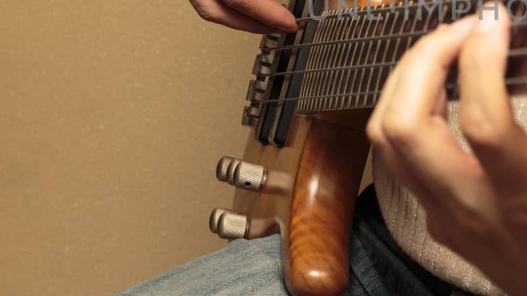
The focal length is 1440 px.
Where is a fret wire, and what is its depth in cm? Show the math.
Position in the image: (351, 56)
Edge pixels: (341, 102), (354, 19)
Size in pixels = √((354 - 341)² + (102 - 19)²) = 84 px
Real size ≈ 5.1 cm
Depth = focal length · real size / size in pixels = 1440 · 5.1 / 84 = 87.4 cm
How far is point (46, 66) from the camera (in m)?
1.52
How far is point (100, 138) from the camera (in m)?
1.51
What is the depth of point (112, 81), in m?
1.51
